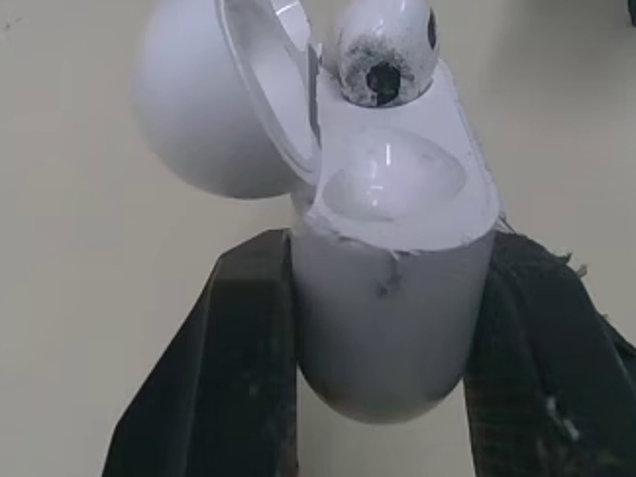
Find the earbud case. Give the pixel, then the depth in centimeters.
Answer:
(362, 203), 7.3 centimeters

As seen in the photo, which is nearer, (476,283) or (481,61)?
(476,283)

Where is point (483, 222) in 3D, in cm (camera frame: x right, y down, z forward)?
(1.5, -0.2, 7.2)

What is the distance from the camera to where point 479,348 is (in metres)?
0.079

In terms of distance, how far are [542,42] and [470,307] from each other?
0.798 ft

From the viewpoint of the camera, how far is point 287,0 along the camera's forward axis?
0.283 ft

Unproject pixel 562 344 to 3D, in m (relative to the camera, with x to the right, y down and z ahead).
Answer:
(0.021, 0.009, 0.068)

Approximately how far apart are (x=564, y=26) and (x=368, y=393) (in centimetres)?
26.1

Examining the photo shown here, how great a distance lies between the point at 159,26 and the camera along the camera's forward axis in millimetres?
72

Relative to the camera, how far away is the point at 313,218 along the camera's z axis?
0.073 metres

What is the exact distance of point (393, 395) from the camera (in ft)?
0.264

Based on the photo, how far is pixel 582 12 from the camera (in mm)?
310

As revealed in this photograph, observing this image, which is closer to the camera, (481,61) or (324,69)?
(324,69)

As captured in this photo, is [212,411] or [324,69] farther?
[324,69]

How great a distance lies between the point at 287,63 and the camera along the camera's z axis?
0.081 meters

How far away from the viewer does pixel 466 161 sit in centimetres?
7.7

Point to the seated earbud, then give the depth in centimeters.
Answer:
(383, 44), 8.0 centimeters
